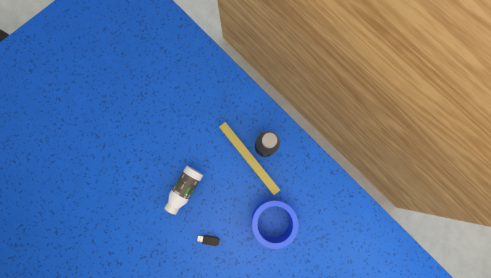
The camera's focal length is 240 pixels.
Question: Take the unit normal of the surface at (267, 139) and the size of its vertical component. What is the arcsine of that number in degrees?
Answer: 90°

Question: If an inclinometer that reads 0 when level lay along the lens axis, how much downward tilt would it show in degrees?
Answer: 81°

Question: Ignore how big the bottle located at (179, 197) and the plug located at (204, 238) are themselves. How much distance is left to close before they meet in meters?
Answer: 0.070 m

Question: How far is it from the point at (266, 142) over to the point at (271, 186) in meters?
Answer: 0.133 m

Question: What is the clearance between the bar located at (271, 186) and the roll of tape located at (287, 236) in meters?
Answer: 0.009 m

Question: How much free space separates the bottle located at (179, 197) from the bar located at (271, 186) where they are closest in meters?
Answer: 0.098 m

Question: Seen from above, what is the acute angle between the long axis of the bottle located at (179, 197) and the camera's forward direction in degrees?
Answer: 27°

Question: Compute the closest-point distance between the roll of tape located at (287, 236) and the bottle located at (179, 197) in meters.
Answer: 0.141 m

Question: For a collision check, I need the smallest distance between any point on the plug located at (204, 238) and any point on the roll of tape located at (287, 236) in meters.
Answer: 0.079 m

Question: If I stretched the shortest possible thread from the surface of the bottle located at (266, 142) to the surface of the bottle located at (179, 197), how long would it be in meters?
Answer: 0.135 m

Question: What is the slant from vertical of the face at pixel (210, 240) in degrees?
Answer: 89°

